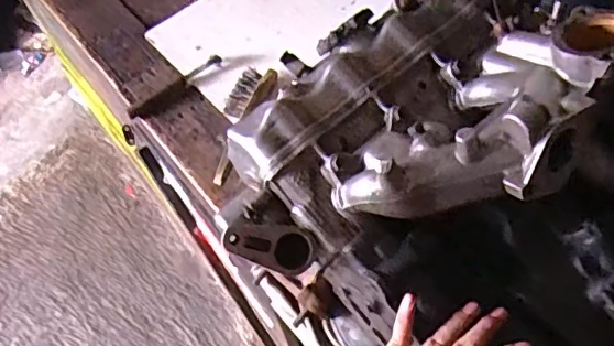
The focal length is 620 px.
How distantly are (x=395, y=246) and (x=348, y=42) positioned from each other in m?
0.200

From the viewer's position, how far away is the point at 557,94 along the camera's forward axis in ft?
1.571

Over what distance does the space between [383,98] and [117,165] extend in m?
1.292

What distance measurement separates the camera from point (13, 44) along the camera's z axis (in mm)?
2069

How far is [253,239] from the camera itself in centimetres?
50.7

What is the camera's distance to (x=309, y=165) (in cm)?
53.0

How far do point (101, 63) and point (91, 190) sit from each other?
71.9cm

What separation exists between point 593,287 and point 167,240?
1206mm

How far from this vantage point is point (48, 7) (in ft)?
3.811

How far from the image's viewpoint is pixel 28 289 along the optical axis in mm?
1560

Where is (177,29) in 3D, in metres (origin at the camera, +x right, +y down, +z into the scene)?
(-0.220, -0.244, 1.058)

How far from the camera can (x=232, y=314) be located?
4.742 ft

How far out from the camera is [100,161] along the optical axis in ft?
5.621

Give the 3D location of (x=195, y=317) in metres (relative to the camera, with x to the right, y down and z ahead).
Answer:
(-0.263, 0.341, 1.465)

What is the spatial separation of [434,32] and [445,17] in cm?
2.1

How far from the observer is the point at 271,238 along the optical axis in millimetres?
513

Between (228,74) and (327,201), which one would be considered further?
(228,74)

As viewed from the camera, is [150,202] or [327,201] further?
[150,202]

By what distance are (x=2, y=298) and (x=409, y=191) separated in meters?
1.427

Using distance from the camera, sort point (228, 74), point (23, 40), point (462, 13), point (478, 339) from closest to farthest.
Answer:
point (478, 339), point (462, 13), point (228, 74), point (23, 40)

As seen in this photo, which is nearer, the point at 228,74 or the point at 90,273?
the point at 228,74

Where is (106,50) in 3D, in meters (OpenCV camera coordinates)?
(-0.342, -0.209, 1.060)

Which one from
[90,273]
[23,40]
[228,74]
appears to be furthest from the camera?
[23,40]
